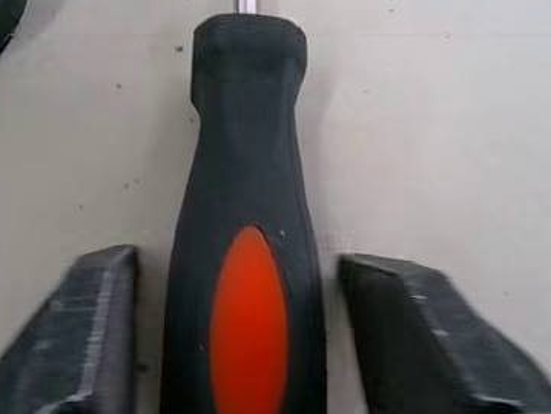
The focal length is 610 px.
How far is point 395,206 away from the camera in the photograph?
0.122 m

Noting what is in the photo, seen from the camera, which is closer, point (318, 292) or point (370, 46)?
point (318, 292)

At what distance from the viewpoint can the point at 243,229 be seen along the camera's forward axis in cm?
9.8

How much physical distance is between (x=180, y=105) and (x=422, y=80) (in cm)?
5.3

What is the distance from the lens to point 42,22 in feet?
0.433

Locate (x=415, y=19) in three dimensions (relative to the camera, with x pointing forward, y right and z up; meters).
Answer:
(0.148, 0.032, 0.043)

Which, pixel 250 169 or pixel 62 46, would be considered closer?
pixel 250 169

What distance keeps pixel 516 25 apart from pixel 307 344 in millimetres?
102

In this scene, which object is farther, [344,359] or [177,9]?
[177,9]

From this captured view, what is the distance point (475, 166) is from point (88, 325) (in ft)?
0.291

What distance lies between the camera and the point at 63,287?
8.3 cm

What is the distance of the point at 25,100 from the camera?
123 millimetres

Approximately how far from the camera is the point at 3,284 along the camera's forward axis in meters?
0.103

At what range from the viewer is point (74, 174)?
0.116 meters

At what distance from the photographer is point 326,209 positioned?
4.67 inches

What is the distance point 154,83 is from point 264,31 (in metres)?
0.028

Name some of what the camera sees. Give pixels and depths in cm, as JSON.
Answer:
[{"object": "screwdriver handle", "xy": [246, 302], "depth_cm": 9.0}]

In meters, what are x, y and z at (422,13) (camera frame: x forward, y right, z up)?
(0.150, 0.034, 0.045)
